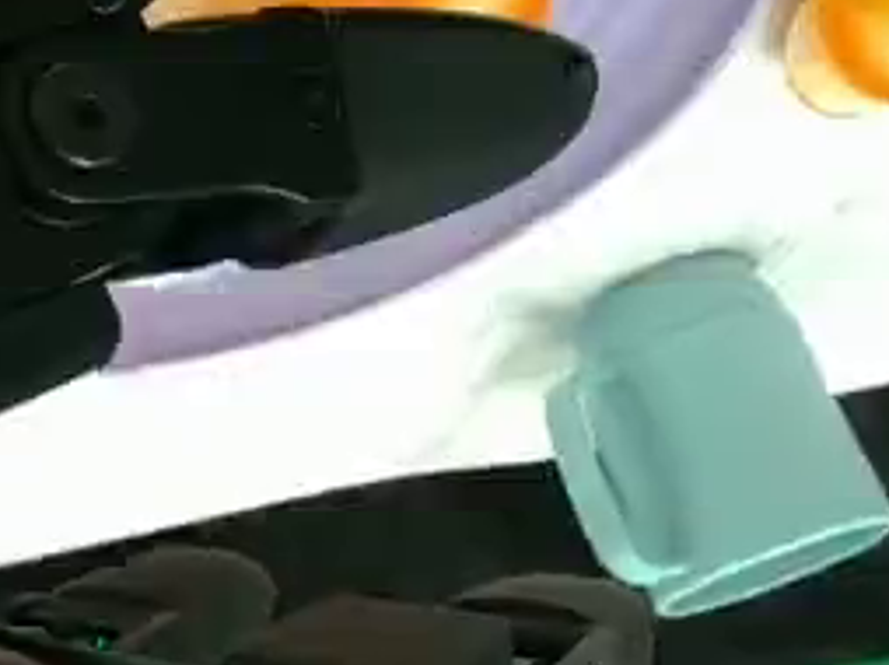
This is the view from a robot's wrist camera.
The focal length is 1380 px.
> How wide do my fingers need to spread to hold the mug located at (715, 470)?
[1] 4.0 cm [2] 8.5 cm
[2]
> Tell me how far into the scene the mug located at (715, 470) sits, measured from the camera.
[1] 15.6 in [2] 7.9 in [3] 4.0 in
[1]
